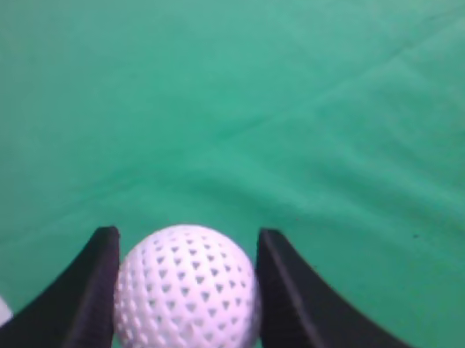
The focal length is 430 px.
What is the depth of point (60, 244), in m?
0.28
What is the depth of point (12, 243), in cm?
27.8
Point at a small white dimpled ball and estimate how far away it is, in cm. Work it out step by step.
Position in the image: (188, 304)
Edges: (114, 300), (260, 300)
Apparent size = 260 - 114 = 146 px
Actual size ≈ 3.4 cm
Distance = focal length × actual size / apparent size = 430 × 3.4 / 146 = 10.0 cm
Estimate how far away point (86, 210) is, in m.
0.28
